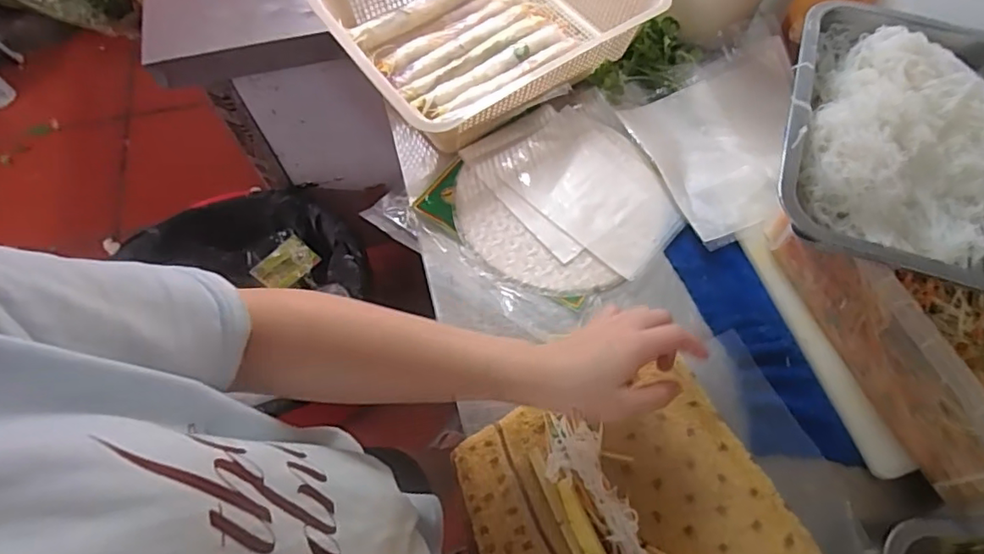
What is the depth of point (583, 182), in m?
0.57
